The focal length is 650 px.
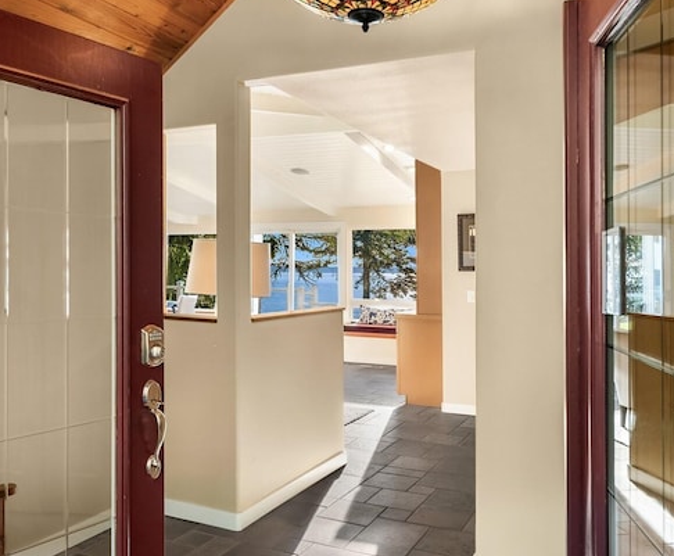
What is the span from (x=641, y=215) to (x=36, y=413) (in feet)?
5.32

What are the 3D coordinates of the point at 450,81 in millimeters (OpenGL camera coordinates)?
(588, 1023, -3418)

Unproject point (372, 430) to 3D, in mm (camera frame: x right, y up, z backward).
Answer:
(309, -1336, -5615)

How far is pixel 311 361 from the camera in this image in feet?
13.7

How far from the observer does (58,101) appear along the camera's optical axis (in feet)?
5.98

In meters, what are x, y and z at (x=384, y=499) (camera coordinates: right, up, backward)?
(0.29, -1.34, -3.86)

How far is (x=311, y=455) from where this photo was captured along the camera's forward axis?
165 inches

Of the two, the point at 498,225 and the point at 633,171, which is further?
the point at 498,225

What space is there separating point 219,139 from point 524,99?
158 centimetres

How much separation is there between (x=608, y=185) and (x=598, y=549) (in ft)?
2.67

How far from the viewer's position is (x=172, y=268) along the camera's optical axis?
35.1 ft

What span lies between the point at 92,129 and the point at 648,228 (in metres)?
1.51

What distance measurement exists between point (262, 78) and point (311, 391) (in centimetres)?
194

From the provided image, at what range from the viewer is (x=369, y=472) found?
4417mm

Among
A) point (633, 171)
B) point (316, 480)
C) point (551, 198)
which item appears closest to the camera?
point (633, 171)

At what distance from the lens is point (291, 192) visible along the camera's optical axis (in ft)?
33.8

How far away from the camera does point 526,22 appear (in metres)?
2.81

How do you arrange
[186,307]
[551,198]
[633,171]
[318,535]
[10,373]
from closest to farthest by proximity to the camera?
[633,171] → [10,373] → [551,198] → [318,535] → [186,307]

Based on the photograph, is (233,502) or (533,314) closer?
(533,314)

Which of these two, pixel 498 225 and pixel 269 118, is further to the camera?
pixel 269 118

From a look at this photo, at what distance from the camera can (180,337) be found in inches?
142

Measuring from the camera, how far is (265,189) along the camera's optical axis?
35.0 ft

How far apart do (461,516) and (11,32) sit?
10.4 ft
